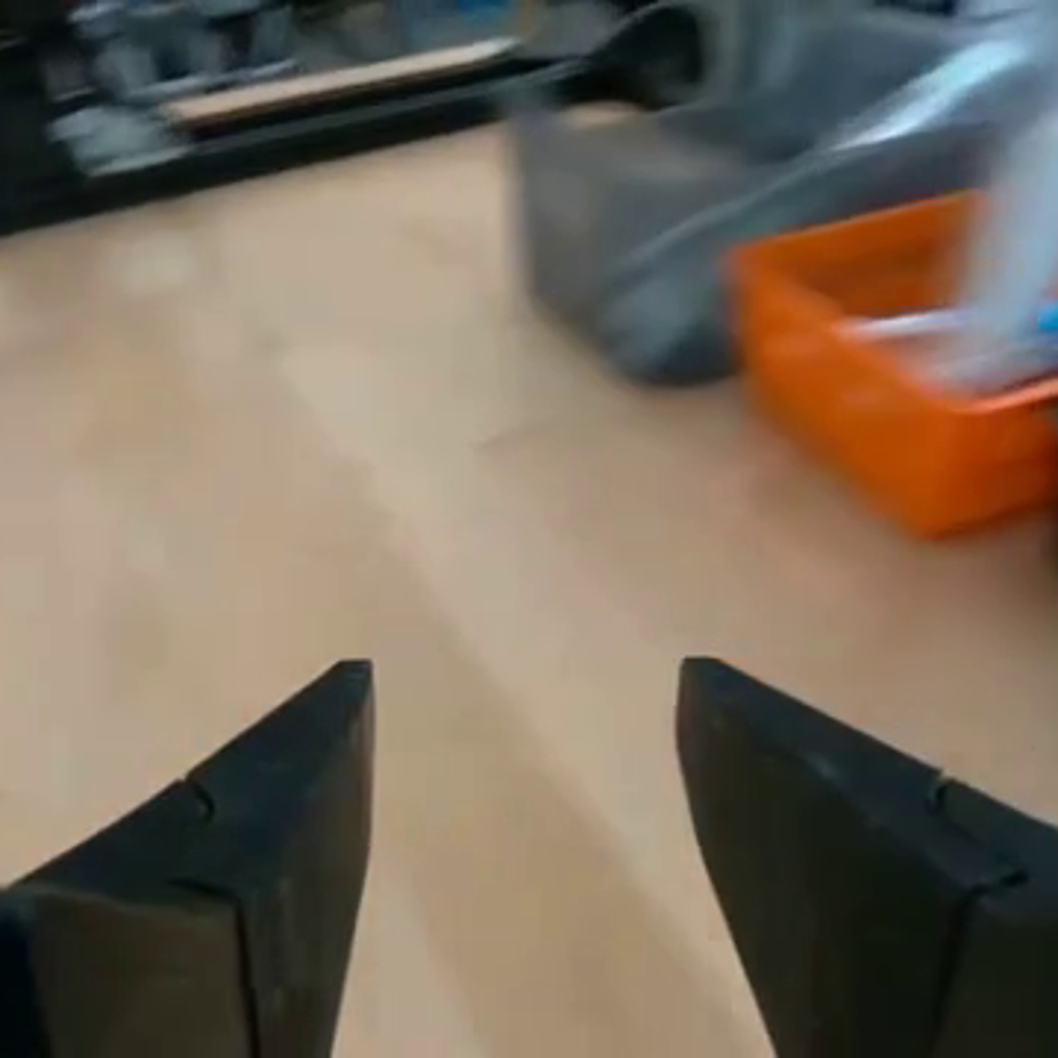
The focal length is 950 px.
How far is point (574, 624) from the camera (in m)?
0.27
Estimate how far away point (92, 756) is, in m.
0.24
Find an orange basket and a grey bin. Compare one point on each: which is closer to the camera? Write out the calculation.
Orange basket: at (959, 456), depth ≈ 25.2 cm
Grey bin: at (650, 189), depth ≈ 31.6 cm
Comparison: 25.2 < 31.6
Closer to the camera: orange basket
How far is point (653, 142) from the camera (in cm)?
42.2
